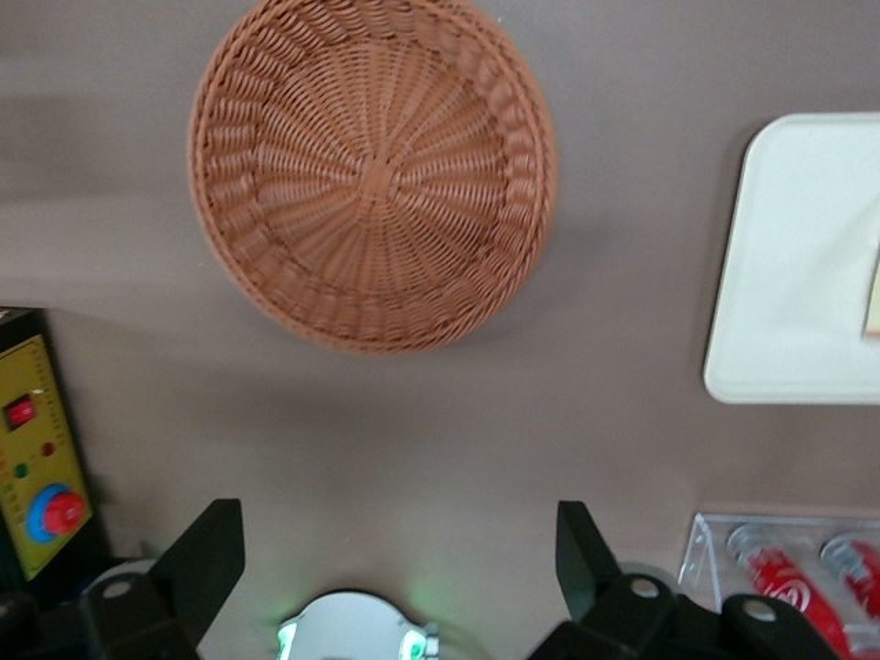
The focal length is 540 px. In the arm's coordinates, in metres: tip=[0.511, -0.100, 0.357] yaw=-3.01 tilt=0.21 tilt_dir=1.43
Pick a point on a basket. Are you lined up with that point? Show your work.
Basket: pixel (374, 150)
Spot straight below the gripper: (448, 259)
Error right in the picture ~ -0.061 m
Error up in the picture ~ 0.094 m
Picture right, in the arm's axes = (cos(yaw), sin(yaw)) = (cos(-3.01), sin(-3.01)) = (-0.991, -0.131)
Picture up, in the arm's axes = (-sin(yaw), cos(yaw)) = (0.131, -0.991)
Move = error right * picture right + error up * picture up = -0.061 * (-0.991, -0.131) + 0.094 * (0.131, -0.991) = (0.073, -0.085) m
Goal = tip + move = (0.511, -0.100) + (0.073, -0.085) = (0.584, -0.185) m
Distance to move = sqrt(0.073**2 + (-0.085)**2) = 0.112 m
Lined up (within 0.02 m)? 0.112 >= 0.02, so no
